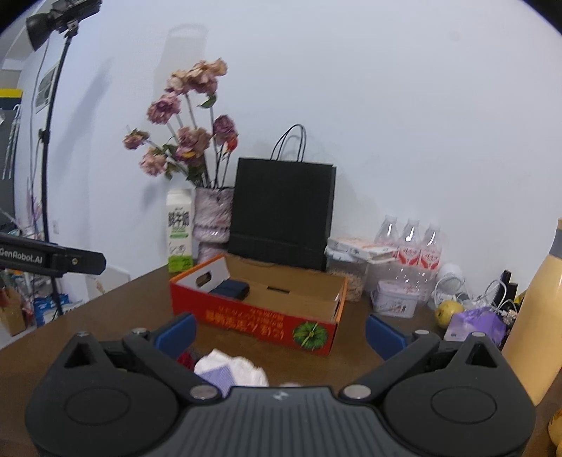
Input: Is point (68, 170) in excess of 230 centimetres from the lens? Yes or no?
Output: No
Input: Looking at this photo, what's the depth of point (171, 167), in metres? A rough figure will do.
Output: 0.63 metres
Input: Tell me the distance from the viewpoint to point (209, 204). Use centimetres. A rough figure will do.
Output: 67 centimetres
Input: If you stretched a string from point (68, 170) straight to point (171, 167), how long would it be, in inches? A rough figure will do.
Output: 39 inches
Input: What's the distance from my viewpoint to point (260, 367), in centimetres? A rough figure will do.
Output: 38 centimetres
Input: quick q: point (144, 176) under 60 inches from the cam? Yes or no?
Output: Yes
